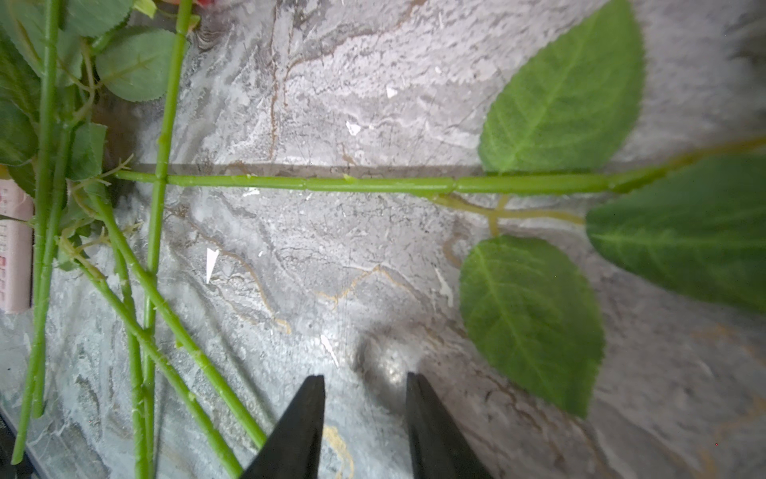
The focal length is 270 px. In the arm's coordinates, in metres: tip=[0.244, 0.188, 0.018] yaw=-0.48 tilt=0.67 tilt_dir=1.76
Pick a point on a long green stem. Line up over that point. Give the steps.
Long green stem: pixel (155, 216)
Going straight down, the gripper lands at: (382, 376)
Gap right in the image ≈ -0.127 m
Gap up in the image ≈ 0.061 m
Image right, in the arm's axes = (cos(yaw), sin(yaw)) = (cos(-0.48), sin(-0.48)) = (0.887, -0.462)
Image up, in the arm's axes = (-sin(yaw), cos(yaw)) = (0.462, 0.887)
Move = gap right * image right + gap up * image up = -0.127 * (0.887, -0.462) + 0.061 * (0.462, 0.887) = (-0.084, 0.113) m
Goal = tip + move = (0.244, 0.188) + (-0.084, 0.113) = (0.160, 0.301) m
Length of the move = sqrt((-0.084)^2 + 0.113^2) = 0.141 m
Lined up before moving (within 0.02 m)? 0.141 >= 0.02, so no
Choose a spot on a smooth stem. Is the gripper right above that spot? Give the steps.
Smooth stem: pixel (145, 278)
Going straight down, the gripper lands at: (382, 376)
Gap right in the image ≈ -0.130 m
Gap up in the image ≈ 0.031 m
Image right, in the arm's axes = (cos(yaw), sin(yaw)) = (cos(-0.48), sin(-0.48)) = (0.887, -0.462)
Image up, in the arm's axes = (-sin(yaw), cos(yaw)) = (0.462, 0.887)
Move = gap right * image right + gap up * image up = -0.130 * (0.887, -0.462) + 0.031 * (0.462, 0.887) = (-0.101, 0.088) m
Goal = tip + move = (0.244, 0.188) + (-0.101, 0.088) = (0.143, 0.276) m
Length of the move = sqrt((-0.101)^2 + 0.088^2) = 0.134 m
Lined up (within 0.02 m)? 0.134 >= 0.02, so no
